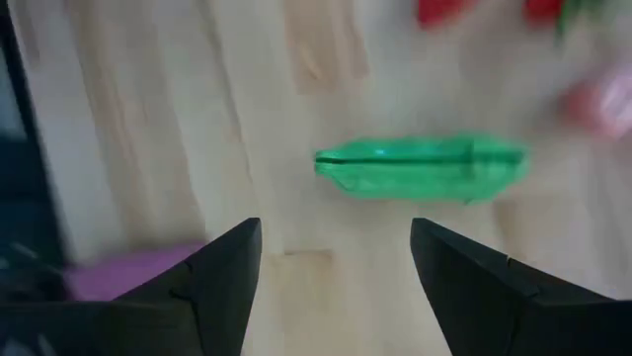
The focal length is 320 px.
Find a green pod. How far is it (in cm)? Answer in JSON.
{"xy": [420, 169], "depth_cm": 14.8}
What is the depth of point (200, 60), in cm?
21.2
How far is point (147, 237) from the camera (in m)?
0.24
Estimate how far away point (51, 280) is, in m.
0.27
